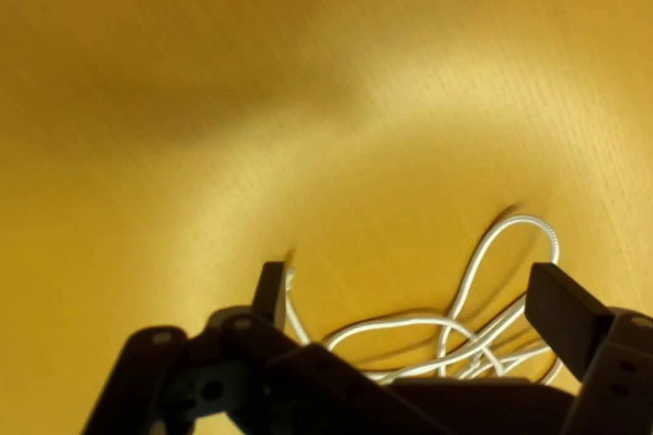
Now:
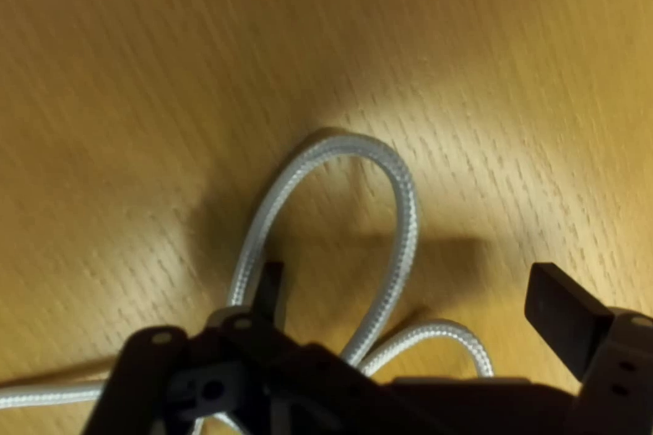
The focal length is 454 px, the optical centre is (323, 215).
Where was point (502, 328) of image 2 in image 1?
hidden
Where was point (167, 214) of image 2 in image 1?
[437, 248]
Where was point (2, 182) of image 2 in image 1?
[377, 240]
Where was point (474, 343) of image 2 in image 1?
hidden
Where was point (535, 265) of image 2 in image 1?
on the gripper
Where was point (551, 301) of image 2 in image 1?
on the gripper
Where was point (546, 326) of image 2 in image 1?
on the gripper
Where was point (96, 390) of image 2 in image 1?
[403, 319]
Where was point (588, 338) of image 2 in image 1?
on the gripper
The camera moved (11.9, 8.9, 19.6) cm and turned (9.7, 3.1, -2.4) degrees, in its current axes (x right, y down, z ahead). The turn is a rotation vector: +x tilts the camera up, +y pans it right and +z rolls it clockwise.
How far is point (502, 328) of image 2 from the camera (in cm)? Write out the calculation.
Same point in image 1: hidden, so can't triangulate
Depth ≈ 18.4 cm
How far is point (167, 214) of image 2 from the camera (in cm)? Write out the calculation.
Same point in image 1: (437, 248)
Lens distortion: small
Corrected for the turn = (437, 248) rotated by (-9.7, -3.1, 2.4) degrees = (411, 330)
Parallax in x = 411 − 167 = 244 px
Pixels from centre = 411 − 323 = 88 px
Depth = (focal length × move right − pixels from centre × move ahead) ÷ parallax = (454 × 11.9 − 88 × 19.6) ÷ 244 = (5402.6 − 1724.8) ÷ 244 = 3677.8 ÷ 244 = 15.1 cm
